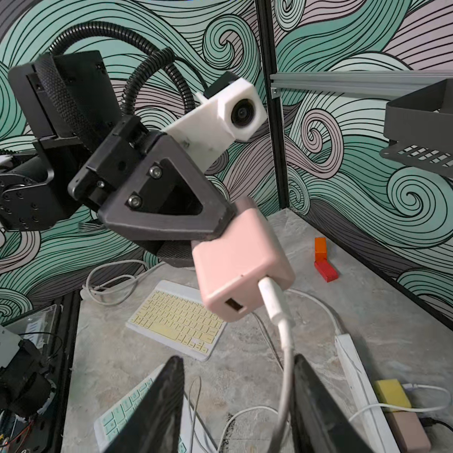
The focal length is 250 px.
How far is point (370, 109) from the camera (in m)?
0.52
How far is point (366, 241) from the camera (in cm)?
64.3
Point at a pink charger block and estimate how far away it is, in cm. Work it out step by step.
Position in the image: (237, 270)
Edge pixels: (200, 293), (278, 240)
Size in pixels = sqrt((278 - 200)^2 + (293 - 240)^2) = 94 px
Physical size ≈ 4.2 cm
Depth = focal length * physical size / size in pixels = 250 * 4.2 / 94 = 11.2 cm
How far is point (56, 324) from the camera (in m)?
0.69
